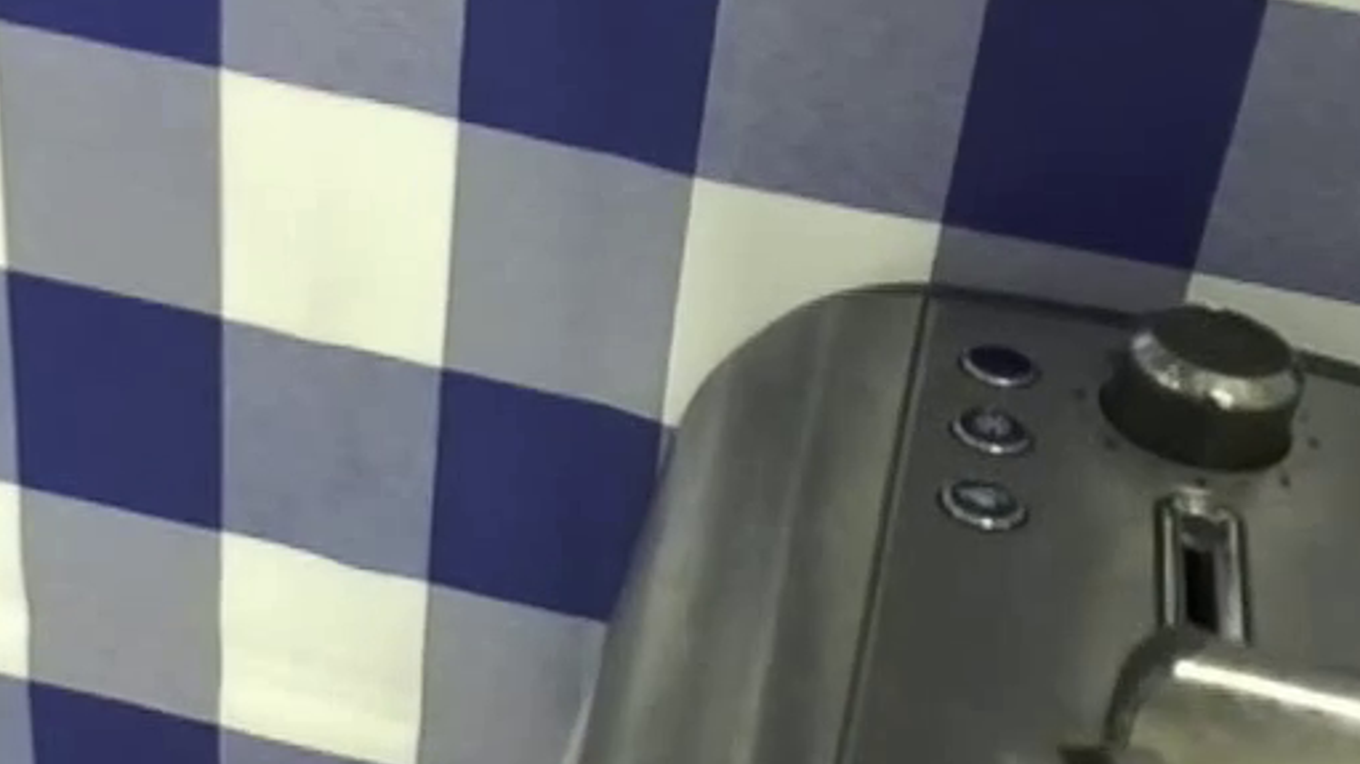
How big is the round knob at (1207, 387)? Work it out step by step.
Actual size ≈ 2.5 cm
Edges: (1113, 364), (1296, 410)
Size in pixels = √((1296 − 1113)² + (410 − 364)²) = 189 px
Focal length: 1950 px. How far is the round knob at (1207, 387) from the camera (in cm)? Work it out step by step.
Distance from the camera = focal length × actual size ÷ size in pixels = 1950 × 2.5 ÷ 189 = 25.8 cm
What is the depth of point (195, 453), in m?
0.36
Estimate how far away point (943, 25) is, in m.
0.30
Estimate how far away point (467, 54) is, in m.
0.32
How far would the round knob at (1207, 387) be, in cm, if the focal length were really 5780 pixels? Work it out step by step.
Distance from the camera = focal length × actual size ÷ size in pixels = 5780 × 2.5 ÷ 189 = 76.5 cm
